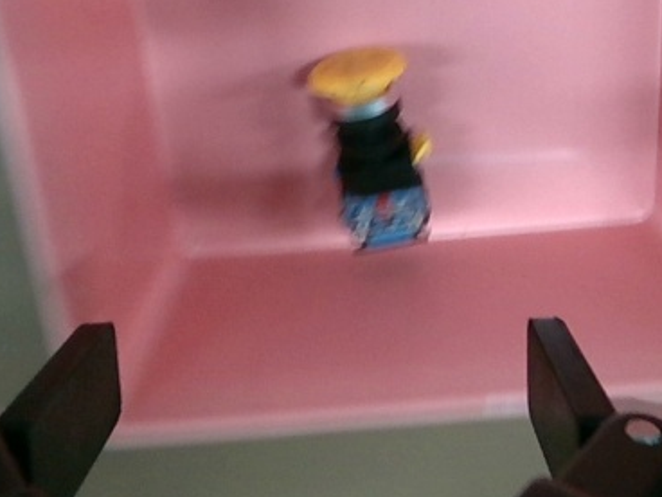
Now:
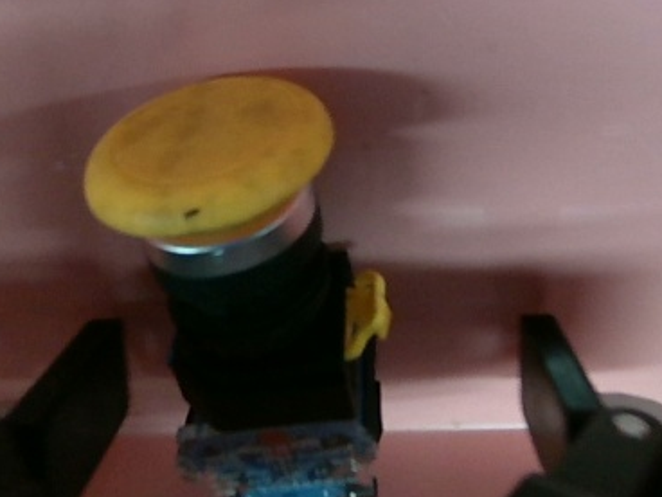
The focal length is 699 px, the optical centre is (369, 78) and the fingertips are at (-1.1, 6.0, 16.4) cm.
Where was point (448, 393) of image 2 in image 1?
[458, 217]
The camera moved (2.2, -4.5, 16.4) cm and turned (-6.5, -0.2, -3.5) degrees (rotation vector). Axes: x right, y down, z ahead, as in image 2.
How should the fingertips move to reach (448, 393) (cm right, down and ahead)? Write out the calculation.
In image 1: (458, 217)
Lens distortion: small
Corrected for the turn = (458, 217) rotated by (6.5, 0.2, 3.5) degrees = (453, 141)
Shift in y = 141 - 393 = -252 px
Pixels from centre = 141 - 78 = 63 px
Depth = (focal length * move down - pixels from centre * move ahead) / shift = (699 * (-4.5) - 63 * 16.4) / (-252) = (-3145.5 - 1033.2) / (-252) = -4178.7 / (-252) = 16.6 cm
Right of the camera = (x - centre x) * depth / focal length = (448 - 369) * 16.6 / 699 = 1.9 cm
Down from the camera = (y - centre y) * depth / focal length = (393 - 78) * 16.6 / 699 = 7.5 cm
From the fingertips = (right, down, depth) - fingertips = (1.9, 7.5, 16.6) - (-1.1, 6.0, 16.4) = (3.0, 1.5, 0.2) cm
Between the fingers? maybe
